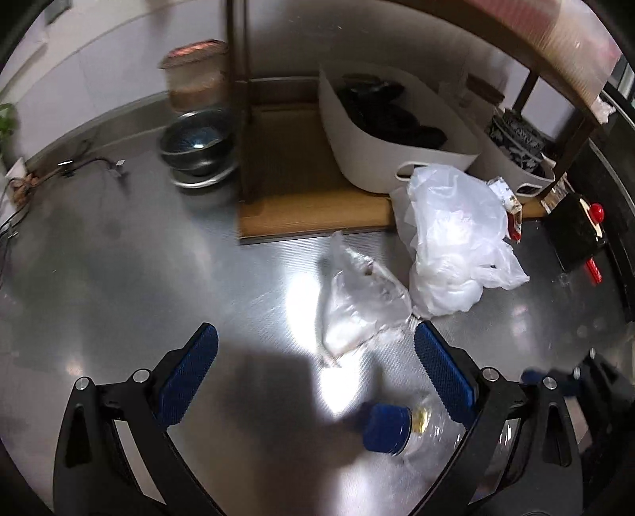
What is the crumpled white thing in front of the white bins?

It is a white plastic bag.

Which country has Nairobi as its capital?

Kenya

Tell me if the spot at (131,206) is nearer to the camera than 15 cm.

No.

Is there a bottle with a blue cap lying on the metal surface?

Yes, a clear bottle with a blue cap is lying on the metal surface.

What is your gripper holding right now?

My gripper isn't holding anything; its jaws are open and empty.

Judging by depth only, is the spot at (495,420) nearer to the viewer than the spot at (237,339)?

Yes.

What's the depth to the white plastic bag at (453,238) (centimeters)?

13.6 cm.

